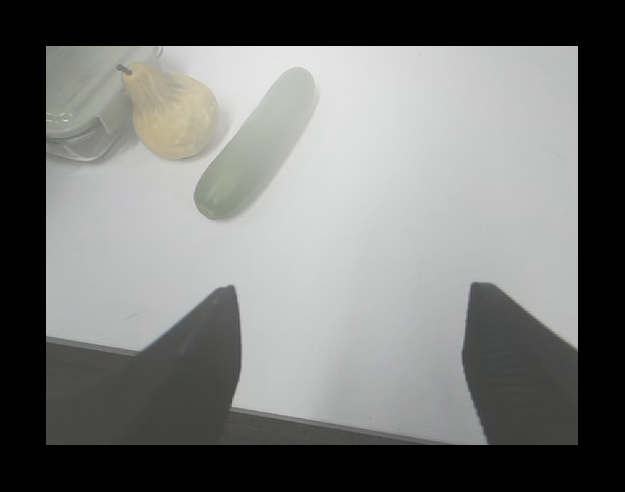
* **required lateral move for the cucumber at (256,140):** left
